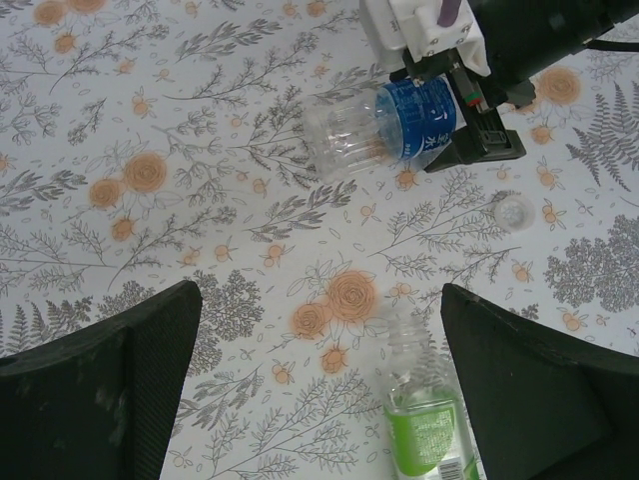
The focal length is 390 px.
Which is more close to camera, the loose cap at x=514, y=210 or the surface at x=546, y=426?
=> Of the loose cap at x=514, y=210 and the surface at x=546, y=426, the shallower in depth is the surface at x=546, y=426.
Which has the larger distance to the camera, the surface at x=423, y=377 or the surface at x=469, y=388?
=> Of the surface at x=423, y=377 and the surface at x=469, y=388, the more distant from the viewpoint is the surface at x=423, y=377.
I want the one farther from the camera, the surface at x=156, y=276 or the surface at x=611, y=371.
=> From the camera's viewpoint, the farther of the surface at x=156, y=276 and the surface at x=611, y=371 is the surface at x=156, y=276.
